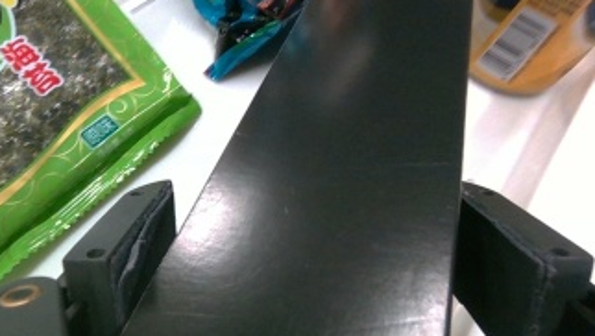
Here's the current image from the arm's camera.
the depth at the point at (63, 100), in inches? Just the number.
5.3
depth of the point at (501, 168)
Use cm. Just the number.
19.0
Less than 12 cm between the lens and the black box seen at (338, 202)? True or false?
True.
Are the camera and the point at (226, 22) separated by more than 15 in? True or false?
False.
